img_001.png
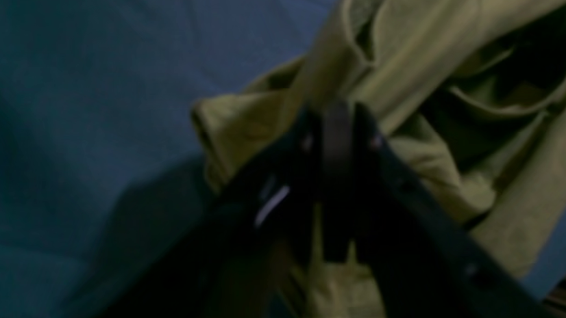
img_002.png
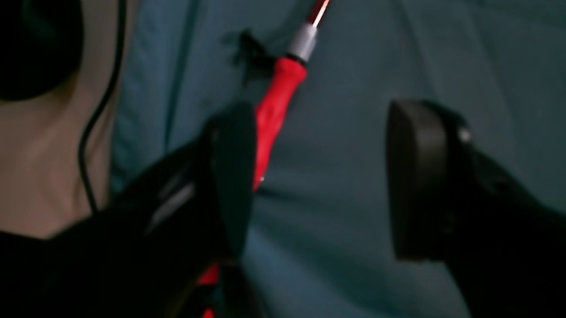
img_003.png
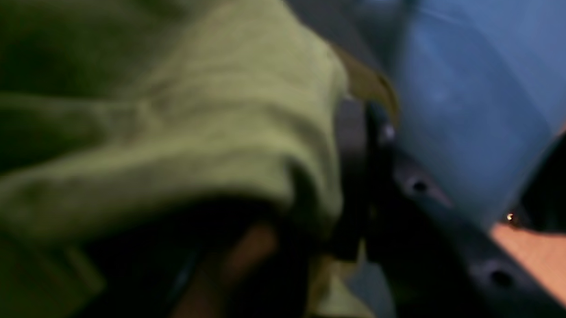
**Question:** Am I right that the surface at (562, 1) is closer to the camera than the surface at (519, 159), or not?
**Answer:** no

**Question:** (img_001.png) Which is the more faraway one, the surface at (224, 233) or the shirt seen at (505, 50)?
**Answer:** the shirt seen at (505, 50)

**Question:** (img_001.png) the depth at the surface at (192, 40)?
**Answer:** 19.8 centimetres

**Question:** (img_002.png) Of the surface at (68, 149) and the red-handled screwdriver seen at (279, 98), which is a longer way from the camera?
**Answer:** the surface at (68, 149)

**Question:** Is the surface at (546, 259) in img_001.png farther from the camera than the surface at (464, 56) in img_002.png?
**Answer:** yes

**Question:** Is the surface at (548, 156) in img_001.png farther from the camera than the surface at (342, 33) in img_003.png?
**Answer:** no

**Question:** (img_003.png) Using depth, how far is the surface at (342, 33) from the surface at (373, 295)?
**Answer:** 16.7 centimetres

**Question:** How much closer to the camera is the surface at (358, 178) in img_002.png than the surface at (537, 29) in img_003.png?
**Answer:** 7.9 centimetres

